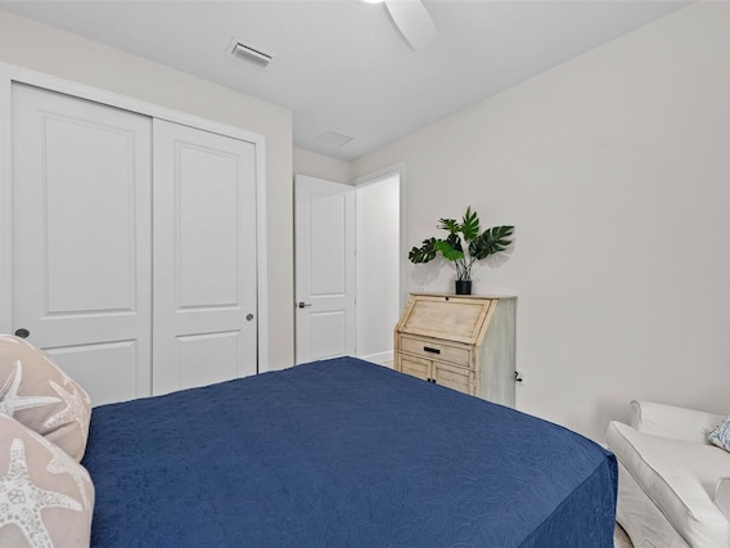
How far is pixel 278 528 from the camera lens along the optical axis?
2.23 ft

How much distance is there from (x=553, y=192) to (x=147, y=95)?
286 cm

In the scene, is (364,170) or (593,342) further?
(364,170)

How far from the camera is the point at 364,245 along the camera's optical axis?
14.7 feet

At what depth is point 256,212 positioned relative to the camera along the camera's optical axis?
281 centimetres

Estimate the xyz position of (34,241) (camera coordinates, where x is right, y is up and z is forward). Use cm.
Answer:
(-189, 19, 198)

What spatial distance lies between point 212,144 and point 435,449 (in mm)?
2567

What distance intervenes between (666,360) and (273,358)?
8.67ft

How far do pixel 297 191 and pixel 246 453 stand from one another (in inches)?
117

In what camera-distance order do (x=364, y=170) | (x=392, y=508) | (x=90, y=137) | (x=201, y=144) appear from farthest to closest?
(x=364, y=170) > (x=201, y=144) > (x=90, y=137) > (x=392, y=508)

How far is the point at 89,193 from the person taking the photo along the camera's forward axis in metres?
2.14

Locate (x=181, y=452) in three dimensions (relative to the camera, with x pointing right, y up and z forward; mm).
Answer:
(-509, -495, 961)

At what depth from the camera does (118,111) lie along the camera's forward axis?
2.24 m

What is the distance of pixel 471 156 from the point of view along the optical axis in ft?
9.69

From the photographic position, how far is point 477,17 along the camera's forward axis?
191 cm

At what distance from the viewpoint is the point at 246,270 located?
277 centimetres

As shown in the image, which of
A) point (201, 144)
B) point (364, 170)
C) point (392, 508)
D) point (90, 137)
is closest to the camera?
point (392, 508)

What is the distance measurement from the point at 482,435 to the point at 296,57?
2419 mm

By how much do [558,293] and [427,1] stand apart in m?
1.95

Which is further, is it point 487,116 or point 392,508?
point 487,116

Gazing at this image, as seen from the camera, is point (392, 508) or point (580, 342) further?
point (580, 342)

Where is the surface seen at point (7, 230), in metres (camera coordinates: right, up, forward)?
(-1.94, 0.23, 1.88)

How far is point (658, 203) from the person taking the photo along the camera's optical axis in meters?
1.96
